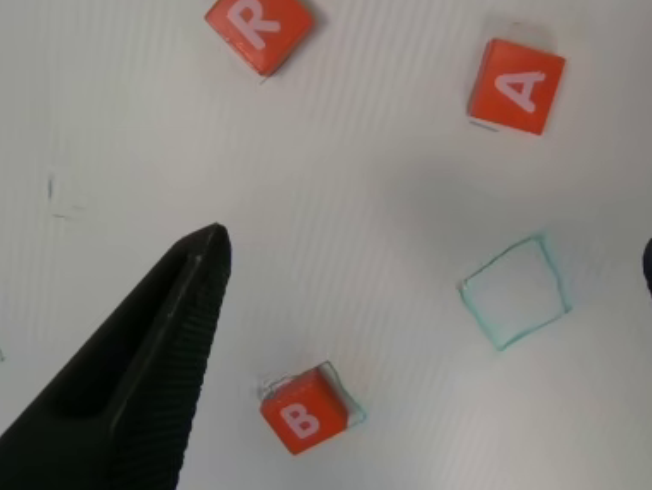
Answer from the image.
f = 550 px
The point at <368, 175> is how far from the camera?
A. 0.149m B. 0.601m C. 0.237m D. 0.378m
C
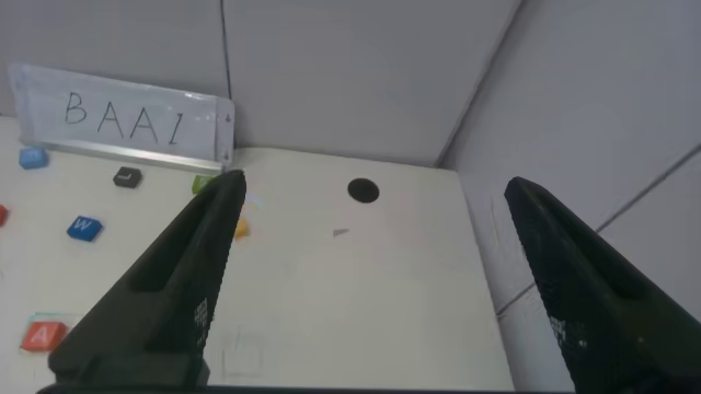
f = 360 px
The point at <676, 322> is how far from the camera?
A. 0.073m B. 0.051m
A
